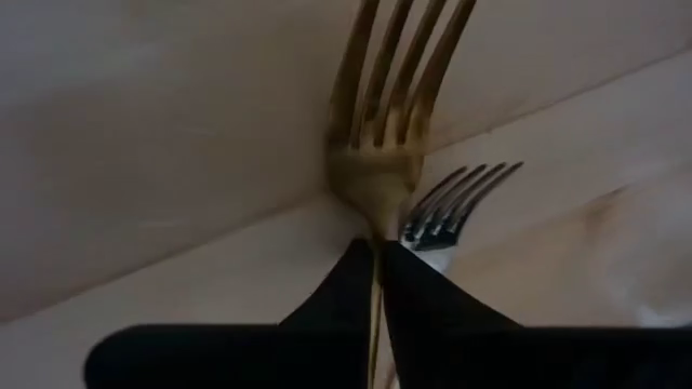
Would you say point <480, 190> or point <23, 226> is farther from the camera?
point <480, 190>
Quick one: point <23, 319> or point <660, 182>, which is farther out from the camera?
point <660, 182>
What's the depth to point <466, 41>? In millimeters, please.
84
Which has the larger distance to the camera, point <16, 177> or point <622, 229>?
point <622, 229>
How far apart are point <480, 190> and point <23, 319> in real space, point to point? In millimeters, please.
136
